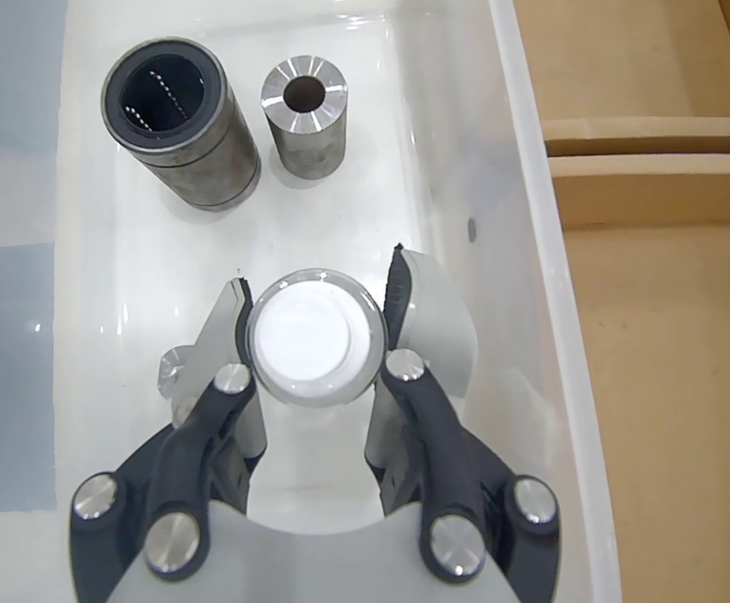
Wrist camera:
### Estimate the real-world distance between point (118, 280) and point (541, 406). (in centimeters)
20.9 cm.

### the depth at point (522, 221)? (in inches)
4.6 in.

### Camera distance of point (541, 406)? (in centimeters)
12.1 cm.

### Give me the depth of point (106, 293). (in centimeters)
19.5 cm.

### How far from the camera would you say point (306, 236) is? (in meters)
0.206 m.

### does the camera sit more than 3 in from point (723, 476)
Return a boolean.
True

